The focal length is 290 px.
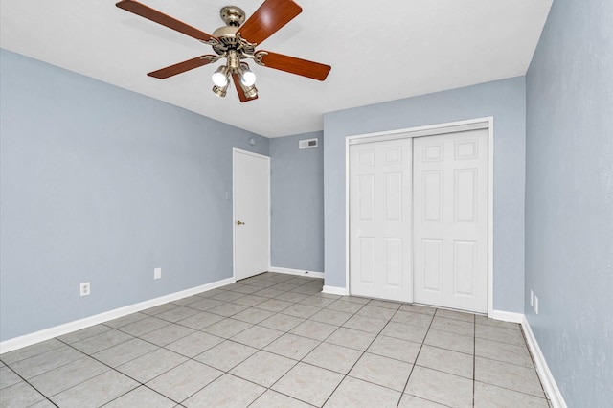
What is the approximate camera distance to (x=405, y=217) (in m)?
3.56

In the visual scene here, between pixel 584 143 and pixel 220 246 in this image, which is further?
pixel 220 246

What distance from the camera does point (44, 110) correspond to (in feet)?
8.53

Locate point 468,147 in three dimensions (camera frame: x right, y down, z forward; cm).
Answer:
(183, -64, 324)

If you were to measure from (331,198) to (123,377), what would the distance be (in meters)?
2.86

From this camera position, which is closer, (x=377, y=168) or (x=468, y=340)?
(x=468, y=340)

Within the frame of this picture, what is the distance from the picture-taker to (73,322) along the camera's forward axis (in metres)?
2.75

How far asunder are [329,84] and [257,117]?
146 centimetres

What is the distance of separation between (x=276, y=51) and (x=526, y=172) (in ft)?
8.65

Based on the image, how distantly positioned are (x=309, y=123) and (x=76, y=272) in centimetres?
346

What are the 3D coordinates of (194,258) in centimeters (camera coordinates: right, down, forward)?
(-155, 75, 399)

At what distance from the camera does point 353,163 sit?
3873 mm

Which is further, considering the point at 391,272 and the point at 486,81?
the point at 391,272

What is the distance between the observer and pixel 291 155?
5242 mm

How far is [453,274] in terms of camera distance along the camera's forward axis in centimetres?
332

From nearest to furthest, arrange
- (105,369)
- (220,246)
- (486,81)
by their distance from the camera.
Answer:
1. (105,369)
2. (486,81)
3. (220,246)

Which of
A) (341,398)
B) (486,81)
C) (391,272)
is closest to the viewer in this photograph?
(341,398)

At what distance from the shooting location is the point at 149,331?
2768mm

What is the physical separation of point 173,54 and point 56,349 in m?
2.68

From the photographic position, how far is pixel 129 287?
10.6ft

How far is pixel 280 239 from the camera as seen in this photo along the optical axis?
5352 millimetres

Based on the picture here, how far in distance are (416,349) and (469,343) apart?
512 mm

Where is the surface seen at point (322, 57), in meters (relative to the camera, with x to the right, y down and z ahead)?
(0.14, -1.29, 2.54)
